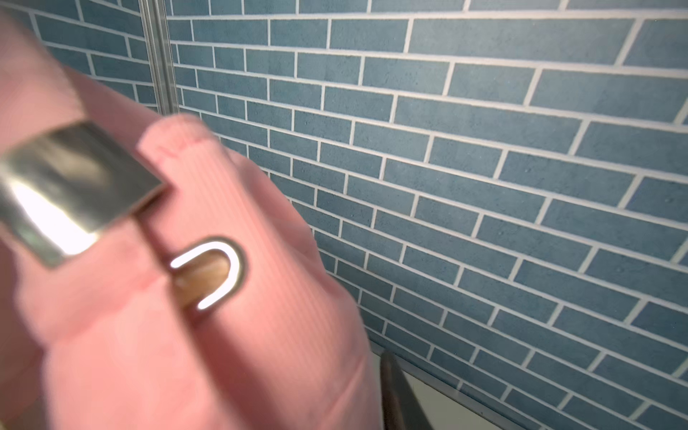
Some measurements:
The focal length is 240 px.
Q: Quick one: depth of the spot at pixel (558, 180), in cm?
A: About 29.1 cm
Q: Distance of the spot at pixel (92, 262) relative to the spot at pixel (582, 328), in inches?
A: About 18.6 in
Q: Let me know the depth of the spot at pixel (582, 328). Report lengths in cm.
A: About 32.1 cm
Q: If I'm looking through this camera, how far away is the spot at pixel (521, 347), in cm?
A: About 36.7 cm
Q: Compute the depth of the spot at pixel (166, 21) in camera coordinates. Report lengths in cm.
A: About 52.7 cm
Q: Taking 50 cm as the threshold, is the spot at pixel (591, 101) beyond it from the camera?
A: No
